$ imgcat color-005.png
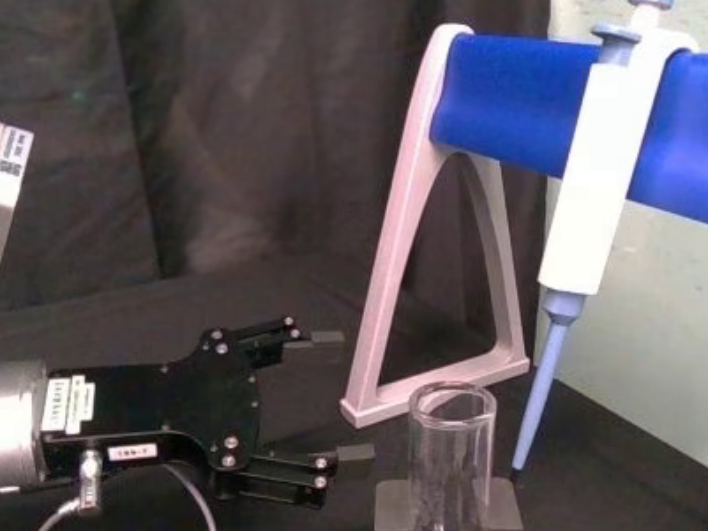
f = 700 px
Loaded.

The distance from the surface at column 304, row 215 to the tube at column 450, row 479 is 70.9 cm.
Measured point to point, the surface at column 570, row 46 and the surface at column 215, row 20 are 44.9 cm apart.
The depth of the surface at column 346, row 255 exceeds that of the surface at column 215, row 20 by 13.4 cm.
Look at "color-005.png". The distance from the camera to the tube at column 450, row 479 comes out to 13.9 cm.
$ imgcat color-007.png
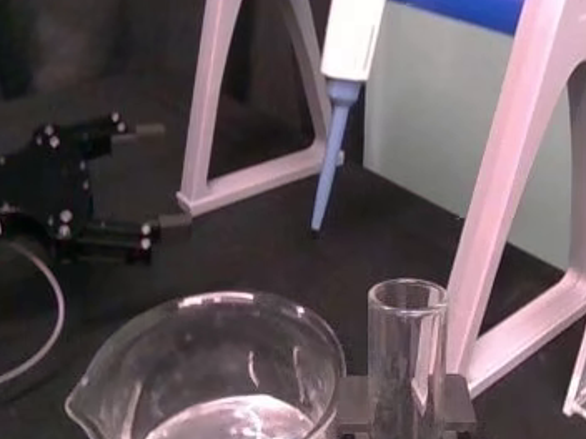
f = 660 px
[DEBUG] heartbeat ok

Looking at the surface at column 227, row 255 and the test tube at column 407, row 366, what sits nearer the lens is the test tube at column 407, row 366.
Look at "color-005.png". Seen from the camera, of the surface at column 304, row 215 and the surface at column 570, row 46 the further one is the surface at column 304, row 215.
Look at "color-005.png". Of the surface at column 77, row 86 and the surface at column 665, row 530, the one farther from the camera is the surface at column 77, row 86.
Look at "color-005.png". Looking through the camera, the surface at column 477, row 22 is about 81.3 cm away.
